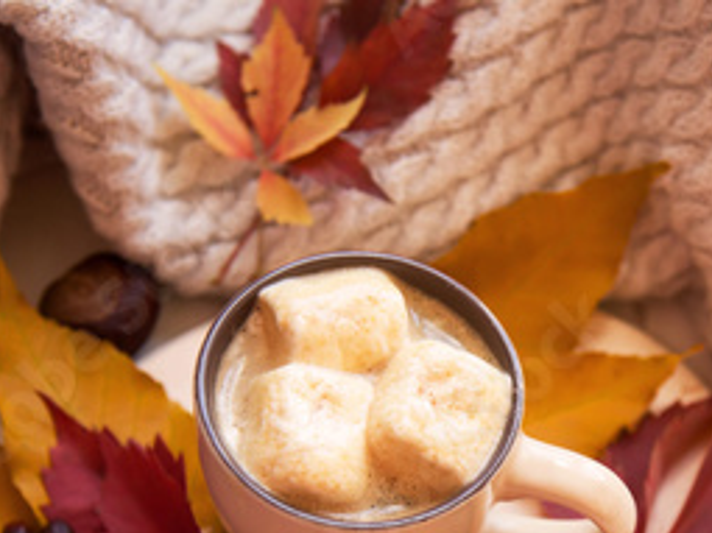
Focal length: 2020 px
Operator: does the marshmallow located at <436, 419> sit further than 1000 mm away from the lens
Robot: No
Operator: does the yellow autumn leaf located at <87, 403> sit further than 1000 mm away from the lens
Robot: No
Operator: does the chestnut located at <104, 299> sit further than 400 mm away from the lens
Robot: Yes
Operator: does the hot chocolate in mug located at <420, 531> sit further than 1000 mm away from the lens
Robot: No
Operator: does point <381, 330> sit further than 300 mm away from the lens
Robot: Yes
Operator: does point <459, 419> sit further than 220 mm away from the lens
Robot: Yes
